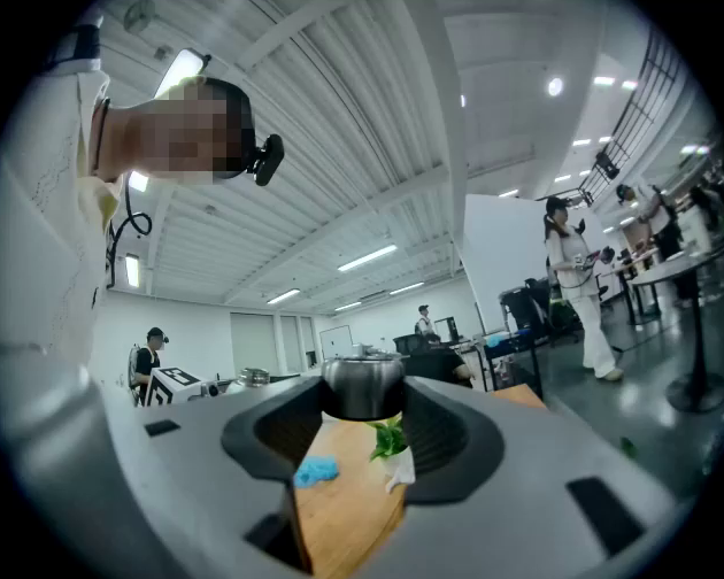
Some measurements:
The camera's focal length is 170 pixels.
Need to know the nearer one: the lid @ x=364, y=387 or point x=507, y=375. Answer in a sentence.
That's the lid @ x=364, y=387.
